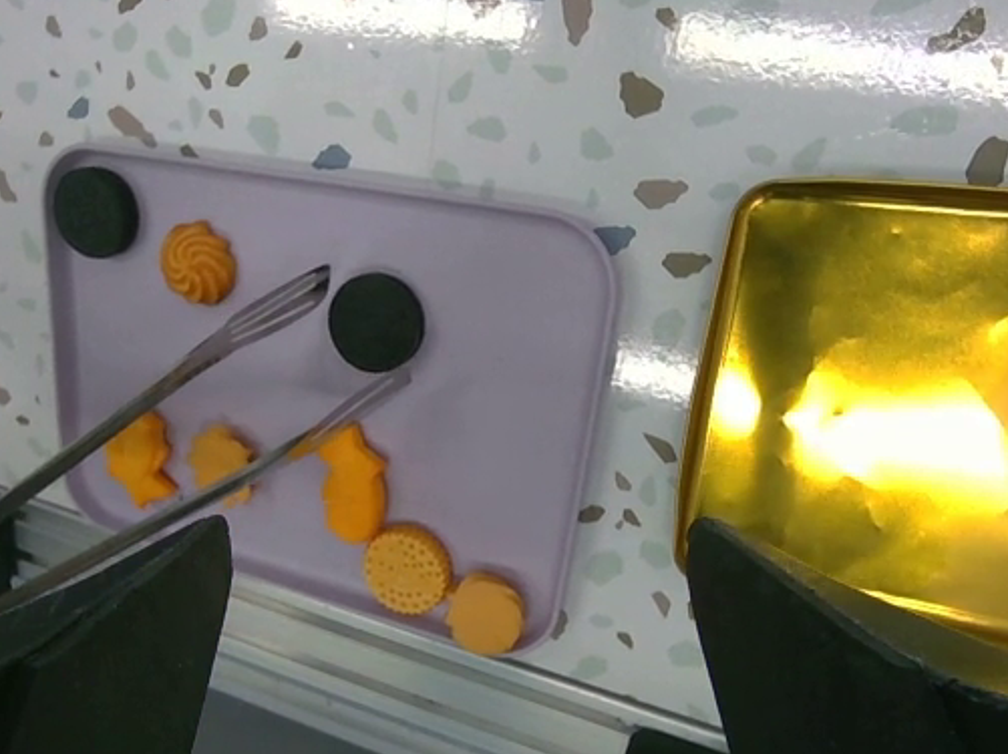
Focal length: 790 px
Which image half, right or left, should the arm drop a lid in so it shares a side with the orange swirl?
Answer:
left
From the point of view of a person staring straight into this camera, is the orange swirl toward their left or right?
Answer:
right
